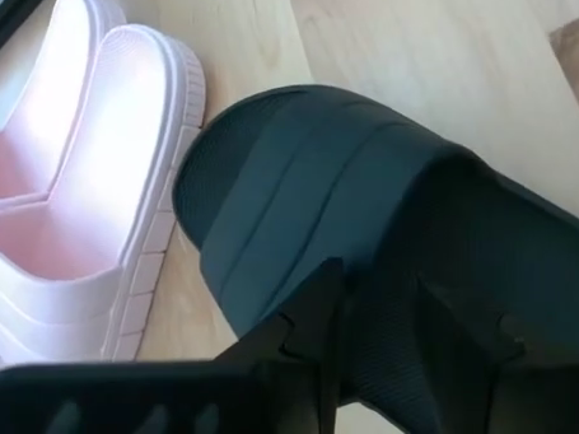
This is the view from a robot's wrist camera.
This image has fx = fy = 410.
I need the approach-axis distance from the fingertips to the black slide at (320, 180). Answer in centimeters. The black slide at (320, 180): 2.6 cm.
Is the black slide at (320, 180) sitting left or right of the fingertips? Left, as far as I can tell.
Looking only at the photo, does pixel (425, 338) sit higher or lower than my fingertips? In the photo, pixel (425, 338) appears lower than the fingertips.
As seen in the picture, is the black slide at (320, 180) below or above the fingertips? In the picture, the black slide at (320, 180) is above the fingertips.
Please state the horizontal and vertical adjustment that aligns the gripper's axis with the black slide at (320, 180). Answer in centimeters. Move 1.8 cm to the left and 2.0 cm up.
